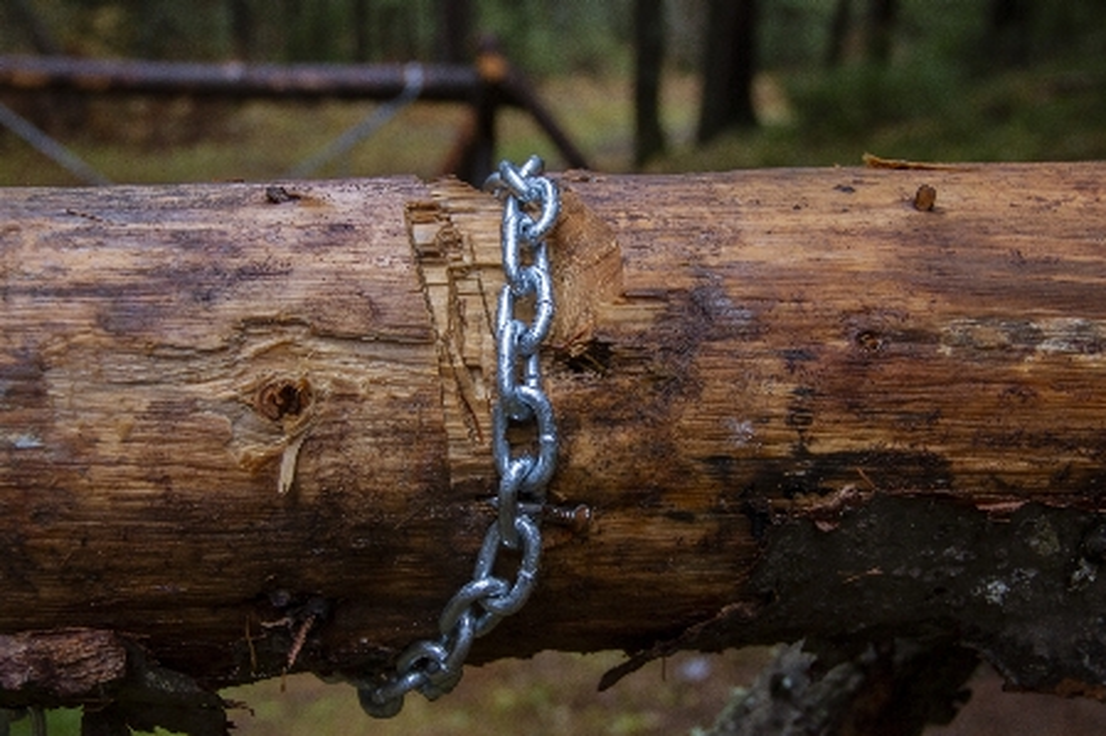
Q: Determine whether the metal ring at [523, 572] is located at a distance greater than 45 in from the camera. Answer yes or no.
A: no
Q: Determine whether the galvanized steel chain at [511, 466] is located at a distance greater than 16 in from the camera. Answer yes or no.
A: yes
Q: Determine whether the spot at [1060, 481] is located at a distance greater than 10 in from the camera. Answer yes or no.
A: yes
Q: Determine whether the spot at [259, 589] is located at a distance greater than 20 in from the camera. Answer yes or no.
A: yes
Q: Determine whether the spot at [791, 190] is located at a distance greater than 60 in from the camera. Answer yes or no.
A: no
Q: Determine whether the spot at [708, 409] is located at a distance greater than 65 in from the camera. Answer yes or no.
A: no
